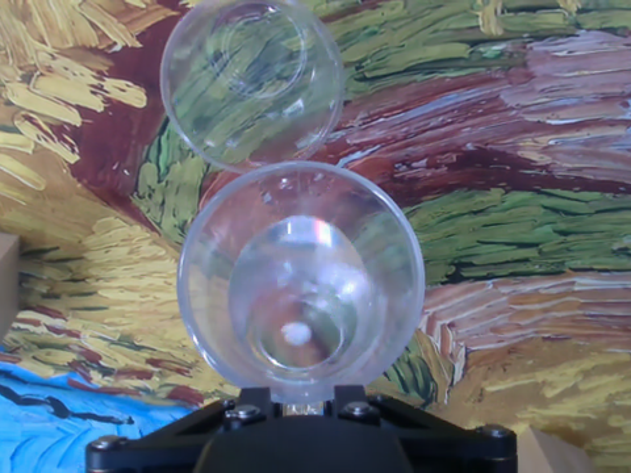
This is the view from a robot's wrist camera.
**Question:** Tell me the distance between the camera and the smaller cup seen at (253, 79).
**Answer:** Depth: 33.1 centimetres.

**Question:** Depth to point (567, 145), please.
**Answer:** 36.3 centimetres.

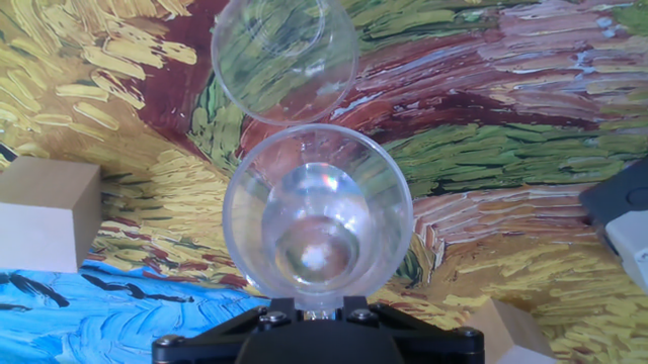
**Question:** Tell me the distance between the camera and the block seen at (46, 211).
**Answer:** Depth: 30.6 centimetres.

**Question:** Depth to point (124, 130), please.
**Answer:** 34.3 centimetres.

